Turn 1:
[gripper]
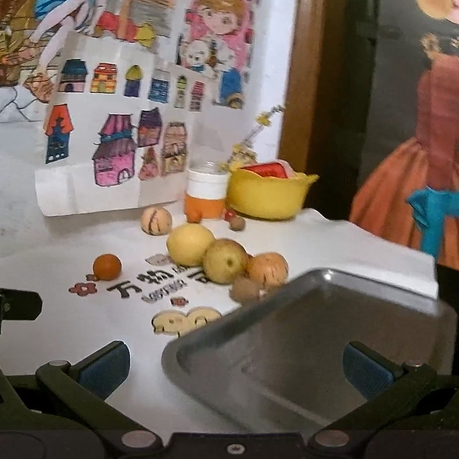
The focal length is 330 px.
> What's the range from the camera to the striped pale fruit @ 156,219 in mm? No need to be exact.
511 millimetres
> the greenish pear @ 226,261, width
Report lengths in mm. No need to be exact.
48 millimetres
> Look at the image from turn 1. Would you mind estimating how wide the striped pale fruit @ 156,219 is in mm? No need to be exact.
53 millimetres
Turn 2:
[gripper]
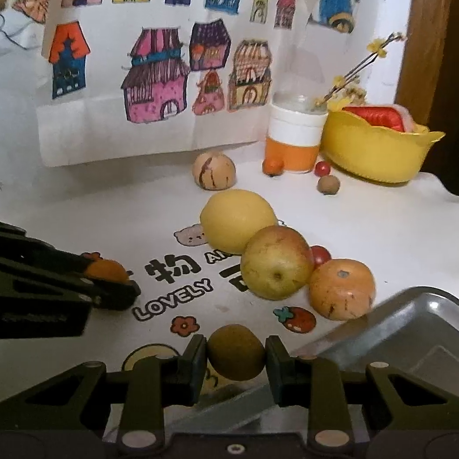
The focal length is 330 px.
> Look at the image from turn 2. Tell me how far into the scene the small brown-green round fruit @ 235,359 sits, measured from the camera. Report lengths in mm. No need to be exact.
138 millimetres
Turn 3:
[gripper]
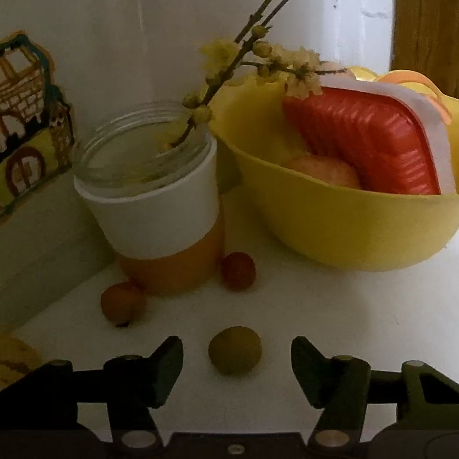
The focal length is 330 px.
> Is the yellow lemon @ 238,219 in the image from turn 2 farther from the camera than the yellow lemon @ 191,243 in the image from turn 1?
no
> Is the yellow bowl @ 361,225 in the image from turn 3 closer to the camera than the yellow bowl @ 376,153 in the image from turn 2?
yes
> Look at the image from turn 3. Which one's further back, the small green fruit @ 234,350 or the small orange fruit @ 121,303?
the small orange fruit
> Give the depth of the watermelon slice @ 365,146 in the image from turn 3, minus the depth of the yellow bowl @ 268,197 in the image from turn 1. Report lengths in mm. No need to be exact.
-486 millimetres
